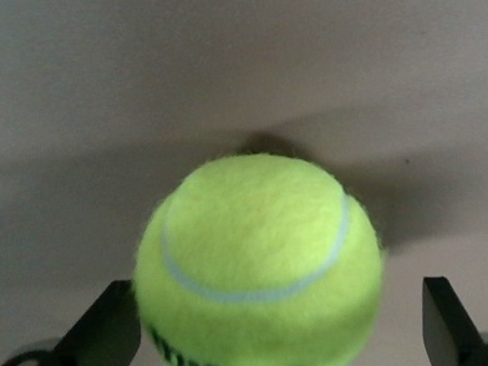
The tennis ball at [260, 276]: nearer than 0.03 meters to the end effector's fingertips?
no
